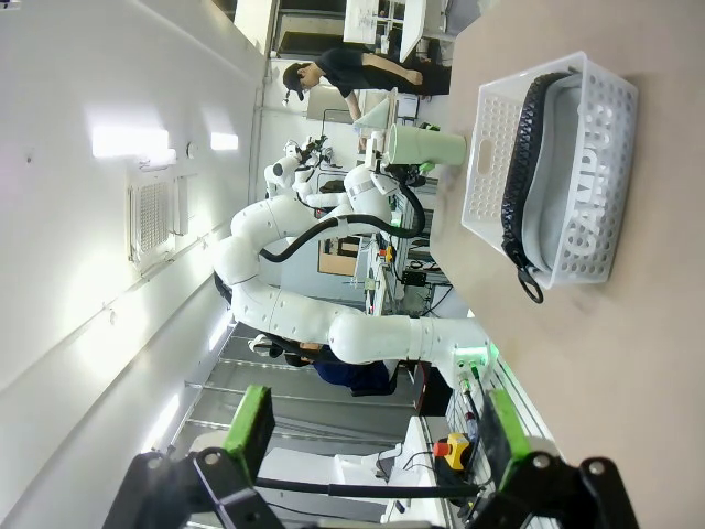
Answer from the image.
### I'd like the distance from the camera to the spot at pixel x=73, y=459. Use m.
2.70 metres.

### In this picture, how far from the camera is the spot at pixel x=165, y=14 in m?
3.36 metres.

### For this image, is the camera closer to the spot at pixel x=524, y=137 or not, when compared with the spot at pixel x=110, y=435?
Yes.

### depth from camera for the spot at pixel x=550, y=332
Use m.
0.53 metres.

